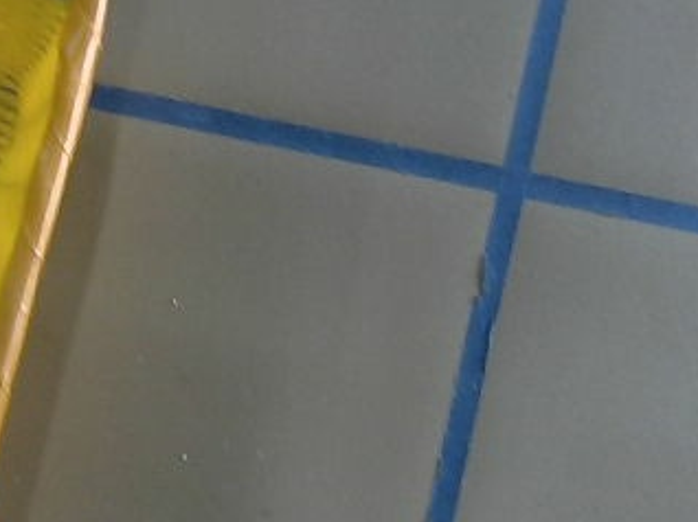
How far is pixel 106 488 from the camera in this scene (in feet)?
1.21

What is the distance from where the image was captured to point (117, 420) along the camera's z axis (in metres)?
0.37

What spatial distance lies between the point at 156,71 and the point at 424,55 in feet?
0.33

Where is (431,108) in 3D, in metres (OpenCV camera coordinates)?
(0.031, -0.057, 0.376)

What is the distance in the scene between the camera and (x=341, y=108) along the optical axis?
37.6cm

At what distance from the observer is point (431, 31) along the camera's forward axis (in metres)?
0.38

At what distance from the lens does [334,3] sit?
0.38 m

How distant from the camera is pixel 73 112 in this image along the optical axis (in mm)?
311

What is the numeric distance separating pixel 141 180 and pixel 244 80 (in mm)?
54

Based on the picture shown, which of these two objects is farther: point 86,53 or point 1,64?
point 1,64

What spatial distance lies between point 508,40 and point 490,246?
0.08 metres

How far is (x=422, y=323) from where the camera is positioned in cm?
37.4

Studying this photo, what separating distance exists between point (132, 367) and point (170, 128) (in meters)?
0.09

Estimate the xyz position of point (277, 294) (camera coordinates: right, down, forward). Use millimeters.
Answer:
(-26, 12, 373)

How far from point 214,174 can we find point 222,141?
0.01 meters

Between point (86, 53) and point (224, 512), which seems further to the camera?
point (224, 512)

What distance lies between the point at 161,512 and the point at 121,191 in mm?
118

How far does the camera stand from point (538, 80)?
1.236ft

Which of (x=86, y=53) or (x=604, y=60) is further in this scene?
(x=604, y=60)

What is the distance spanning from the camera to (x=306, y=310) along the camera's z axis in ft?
1.22

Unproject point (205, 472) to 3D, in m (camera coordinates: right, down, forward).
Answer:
(-0.052, 0.077, 0.371)
